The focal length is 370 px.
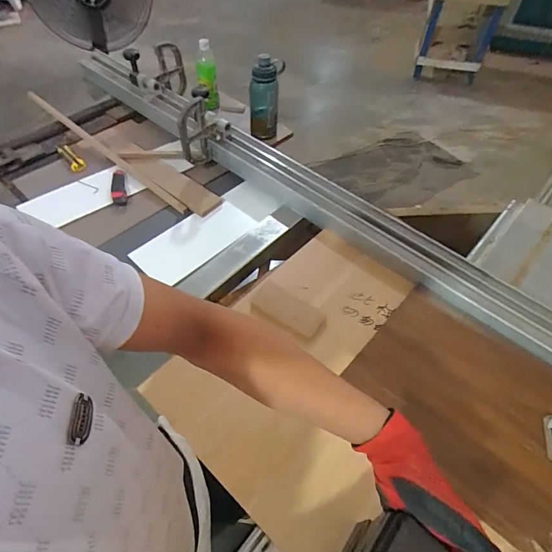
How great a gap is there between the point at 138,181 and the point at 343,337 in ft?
2.376

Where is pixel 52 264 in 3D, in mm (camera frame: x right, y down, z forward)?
(-153, -8, 248)

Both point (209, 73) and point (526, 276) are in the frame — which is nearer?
point (526, 276)

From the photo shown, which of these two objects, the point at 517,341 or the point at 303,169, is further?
the point at 303,169

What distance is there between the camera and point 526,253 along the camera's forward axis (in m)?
0.837

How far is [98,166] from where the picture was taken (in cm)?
109.6

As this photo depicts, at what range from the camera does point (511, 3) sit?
1.939m

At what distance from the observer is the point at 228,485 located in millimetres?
554

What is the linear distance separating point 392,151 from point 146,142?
152.7cm

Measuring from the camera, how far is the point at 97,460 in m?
0.245

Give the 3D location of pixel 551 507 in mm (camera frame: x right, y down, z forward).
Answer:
(397, 334, 528)

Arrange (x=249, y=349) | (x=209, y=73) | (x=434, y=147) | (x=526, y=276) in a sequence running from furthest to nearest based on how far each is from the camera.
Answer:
(x=434, y=147) → (x=209, y=73) → (x=526, y=276) → (x=249, y=349)

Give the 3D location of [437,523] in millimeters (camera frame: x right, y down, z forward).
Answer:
(147, 225, 331)

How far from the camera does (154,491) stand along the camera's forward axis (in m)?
0.318

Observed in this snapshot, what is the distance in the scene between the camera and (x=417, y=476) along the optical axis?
1.119 ft

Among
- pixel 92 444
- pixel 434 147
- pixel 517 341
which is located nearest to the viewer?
pixel 92 444

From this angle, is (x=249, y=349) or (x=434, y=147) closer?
(x=249, y=349)

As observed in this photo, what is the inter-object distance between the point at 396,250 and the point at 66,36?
1670mm

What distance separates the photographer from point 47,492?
0.203m

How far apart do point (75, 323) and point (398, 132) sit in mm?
2408

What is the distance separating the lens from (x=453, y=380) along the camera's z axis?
62.7 centimetres

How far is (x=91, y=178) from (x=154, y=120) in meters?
0.289

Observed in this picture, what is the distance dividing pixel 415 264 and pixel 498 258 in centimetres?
22.3
